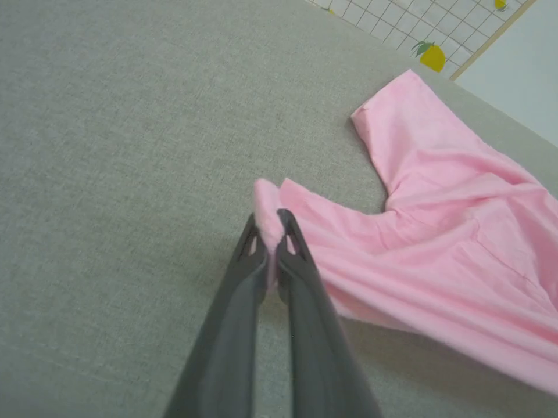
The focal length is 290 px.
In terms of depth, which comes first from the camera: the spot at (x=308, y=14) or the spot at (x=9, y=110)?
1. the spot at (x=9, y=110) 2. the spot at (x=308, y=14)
1
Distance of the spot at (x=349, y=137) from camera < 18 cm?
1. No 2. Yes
1
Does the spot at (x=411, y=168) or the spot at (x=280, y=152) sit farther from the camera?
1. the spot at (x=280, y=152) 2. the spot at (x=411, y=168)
2
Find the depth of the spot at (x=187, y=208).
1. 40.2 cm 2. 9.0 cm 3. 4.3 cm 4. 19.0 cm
4
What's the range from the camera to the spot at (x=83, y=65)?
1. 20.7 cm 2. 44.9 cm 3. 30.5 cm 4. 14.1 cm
1
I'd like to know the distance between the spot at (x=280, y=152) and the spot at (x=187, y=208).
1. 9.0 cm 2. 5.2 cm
1
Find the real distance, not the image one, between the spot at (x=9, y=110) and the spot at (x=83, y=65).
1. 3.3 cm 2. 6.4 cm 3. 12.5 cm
2
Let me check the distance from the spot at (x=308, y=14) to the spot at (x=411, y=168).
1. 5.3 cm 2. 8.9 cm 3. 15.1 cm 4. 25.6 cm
4
